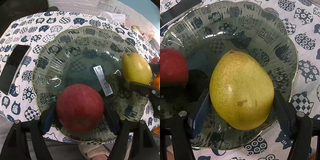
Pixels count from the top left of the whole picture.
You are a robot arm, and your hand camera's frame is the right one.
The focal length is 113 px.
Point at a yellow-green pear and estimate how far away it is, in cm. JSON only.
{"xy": [241, 91], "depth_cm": 8.8}
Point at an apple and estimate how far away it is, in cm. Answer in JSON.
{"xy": [168, 66], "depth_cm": 13.1}
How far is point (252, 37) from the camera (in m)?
0.21
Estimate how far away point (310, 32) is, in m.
0.18
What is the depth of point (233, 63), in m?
0.10
